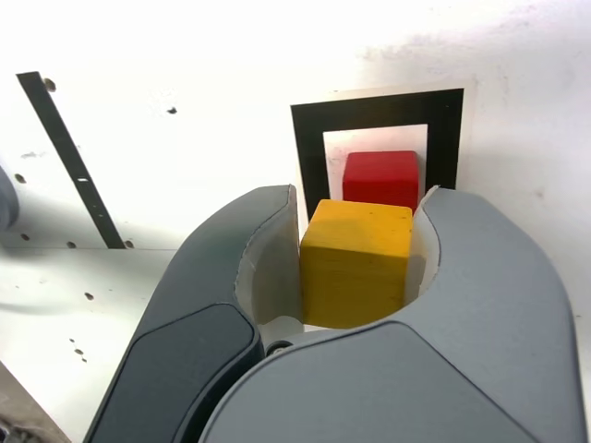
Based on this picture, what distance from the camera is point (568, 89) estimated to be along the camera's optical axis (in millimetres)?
184

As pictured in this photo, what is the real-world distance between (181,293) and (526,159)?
8.30 inches

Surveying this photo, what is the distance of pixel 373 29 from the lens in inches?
7.40

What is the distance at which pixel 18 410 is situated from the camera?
2.523 metres

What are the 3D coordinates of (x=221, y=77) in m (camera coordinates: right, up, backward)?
(-0.044, 0.088, -0.219)

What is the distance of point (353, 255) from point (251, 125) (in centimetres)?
14.2

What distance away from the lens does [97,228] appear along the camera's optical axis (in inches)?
12.32

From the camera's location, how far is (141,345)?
6.9cm

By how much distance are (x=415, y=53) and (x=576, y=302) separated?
207 mm

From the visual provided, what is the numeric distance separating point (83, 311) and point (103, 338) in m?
0.043

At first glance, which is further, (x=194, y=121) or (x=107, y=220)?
(x=107, y=220)

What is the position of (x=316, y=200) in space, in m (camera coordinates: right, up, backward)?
(0.016, 0.015, -0.251)

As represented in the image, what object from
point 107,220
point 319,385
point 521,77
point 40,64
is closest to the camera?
point 319,385

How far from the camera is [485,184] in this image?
0.720 ft

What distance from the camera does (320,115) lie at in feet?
0.717

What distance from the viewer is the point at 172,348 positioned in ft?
0.222

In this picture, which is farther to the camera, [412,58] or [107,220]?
[107,220]

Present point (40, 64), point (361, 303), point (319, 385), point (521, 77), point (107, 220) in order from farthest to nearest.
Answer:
point (107, 220) → point (40, 64) → point (521, 77) → point (361, 303) → point (319, 385)

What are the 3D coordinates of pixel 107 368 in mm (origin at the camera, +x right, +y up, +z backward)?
(-231, -183, -446)

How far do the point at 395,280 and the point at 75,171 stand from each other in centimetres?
27.1

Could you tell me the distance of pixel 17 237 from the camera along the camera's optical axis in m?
0.343

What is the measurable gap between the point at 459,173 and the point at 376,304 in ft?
0.442
